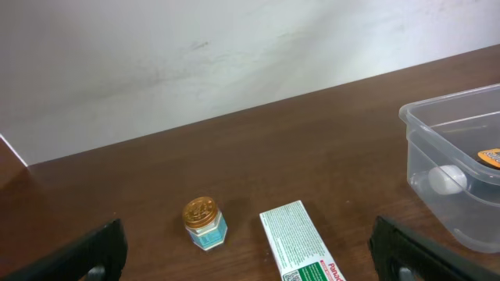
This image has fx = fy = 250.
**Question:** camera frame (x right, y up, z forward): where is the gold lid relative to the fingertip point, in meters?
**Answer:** [-0.055, -0.044, 0.189]

